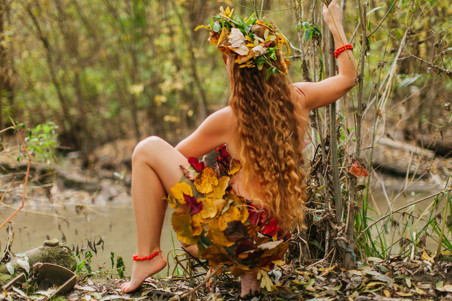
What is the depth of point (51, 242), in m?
1.881
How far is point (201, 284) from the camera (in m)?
1.498
